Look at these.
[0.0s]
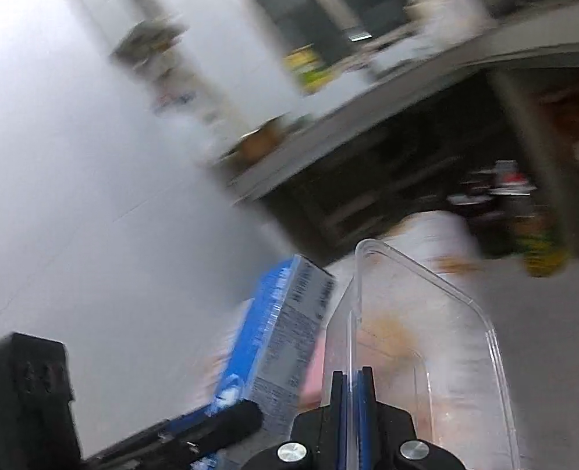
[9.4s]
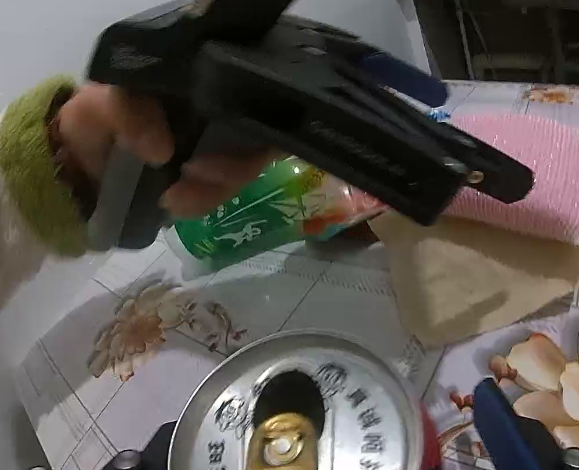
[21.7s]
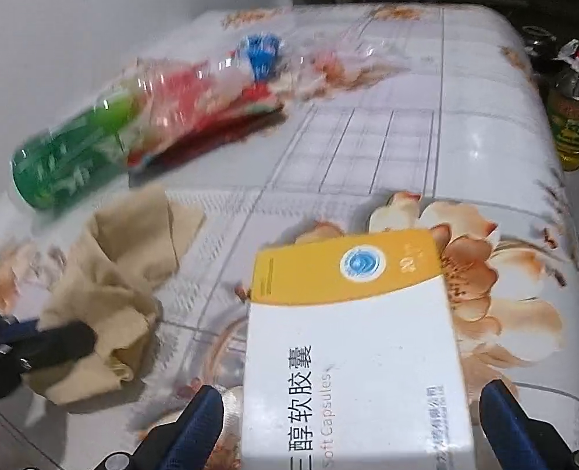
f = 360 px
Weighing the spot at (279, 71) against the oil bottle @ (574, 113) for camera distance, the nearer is the spot at (279, 71).
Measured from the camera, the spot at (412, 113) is 24.4 centimeters away.
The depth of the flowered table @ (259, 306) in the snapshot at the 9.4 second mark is 24.7 centimeters.
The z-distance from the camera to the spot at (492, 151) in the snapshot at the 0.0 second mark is 134.3 centimeters.
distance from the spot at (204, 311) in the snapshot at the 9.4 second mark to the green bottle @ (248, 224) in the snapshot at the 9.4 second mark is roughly 7.6 centimeters
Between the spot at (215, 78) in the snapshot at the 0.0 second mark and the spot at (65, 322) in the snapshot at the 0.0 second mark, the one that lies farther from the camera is the spot at (215, 78) in the snapshot at the 0.0 second mark.
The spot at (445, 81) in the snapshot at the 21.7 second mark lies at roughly 27.3 centimeters from the camera.
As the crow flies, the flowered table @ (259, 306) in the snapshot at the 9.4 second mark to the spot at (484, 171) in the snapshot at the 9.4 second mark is 17.9 centimeters.
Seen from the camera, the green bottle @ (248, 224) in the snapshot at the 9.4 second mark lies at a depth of 28.3 centimeters.
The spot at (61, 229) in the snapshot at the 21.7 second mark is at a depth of 26.6 centimeters.
